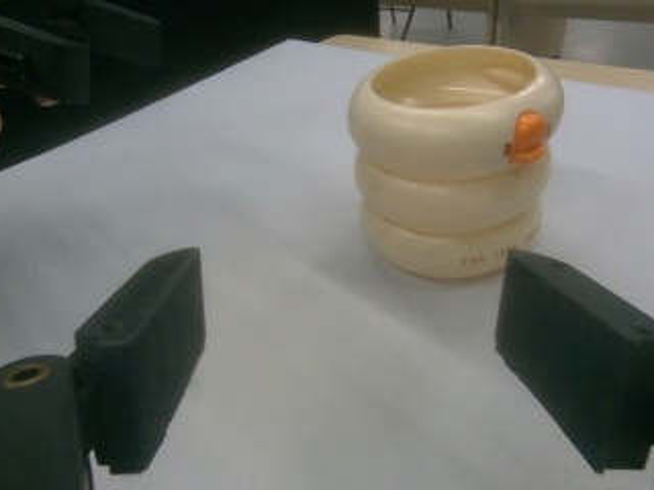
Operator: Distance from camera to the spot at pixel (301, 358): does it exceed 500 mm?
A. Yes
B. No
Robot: B
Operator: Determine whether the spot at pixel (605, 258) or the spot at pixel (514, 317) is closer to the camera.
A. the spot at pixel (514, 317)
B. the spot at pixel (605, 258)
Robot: A
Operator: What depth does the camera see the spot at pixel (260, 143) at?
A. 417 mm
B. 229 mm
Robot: A
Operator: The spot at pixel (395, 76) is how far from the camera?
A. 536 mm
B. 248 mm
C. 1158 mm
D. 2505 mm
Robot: B
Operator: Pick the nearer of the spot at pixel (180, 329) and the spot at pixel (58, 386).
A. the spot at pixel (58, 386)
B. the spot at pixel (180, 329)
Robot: A
